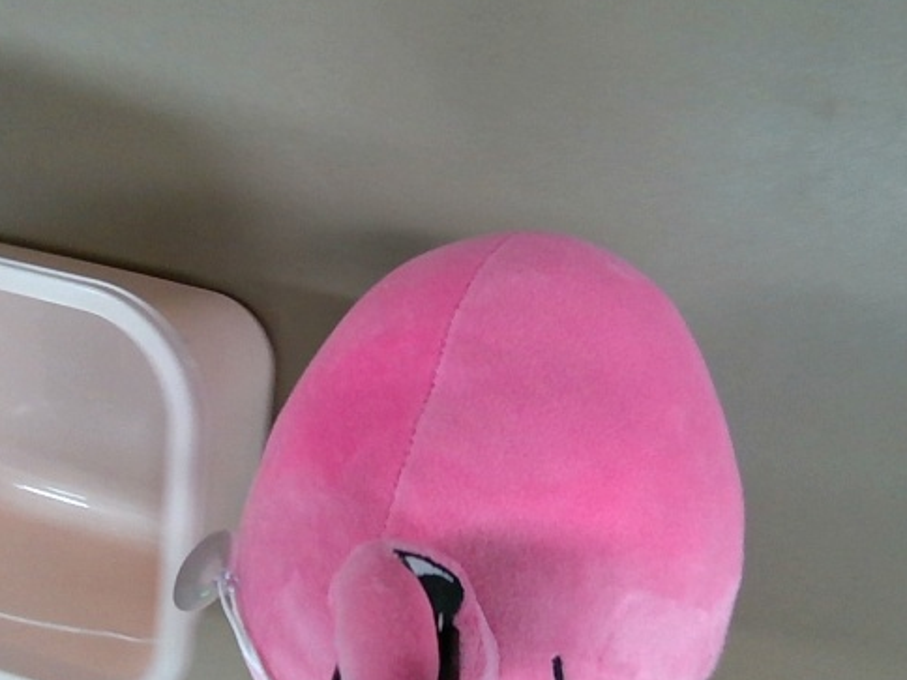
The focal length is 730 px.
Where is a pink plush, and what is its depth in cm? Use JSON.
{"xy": [506, 418], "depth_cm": 18.9}
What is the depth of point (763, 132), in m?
0.37
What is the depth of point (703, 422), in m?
0.22
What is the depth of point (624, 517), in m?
0.20
